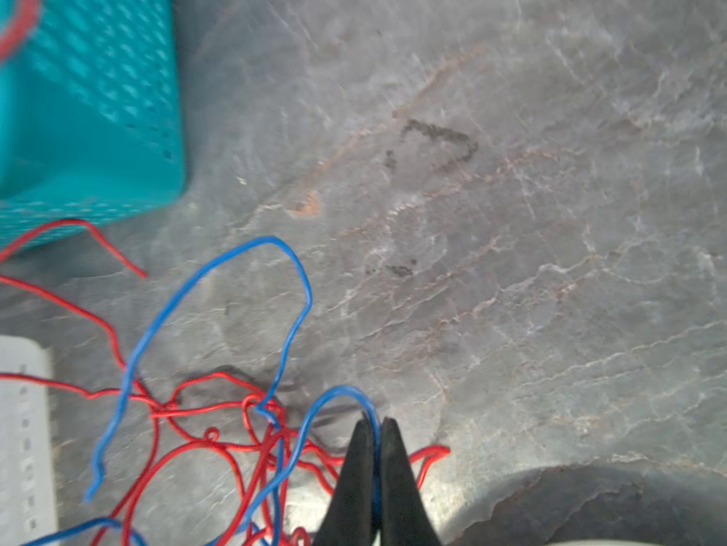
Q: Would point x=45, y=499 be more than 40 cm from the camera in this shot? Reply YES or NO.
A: NO
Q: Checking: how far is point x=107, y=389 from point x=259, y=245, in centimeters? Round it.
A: 14 cm
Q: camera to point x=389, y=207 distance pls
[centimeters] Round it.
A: 17 cm
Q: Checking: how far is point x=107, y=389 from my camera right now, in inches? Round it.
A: 8 in
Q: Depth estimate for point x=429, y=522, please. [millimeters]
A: 61 mm
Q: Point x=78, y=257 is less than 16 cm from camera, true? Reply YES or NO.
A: NO
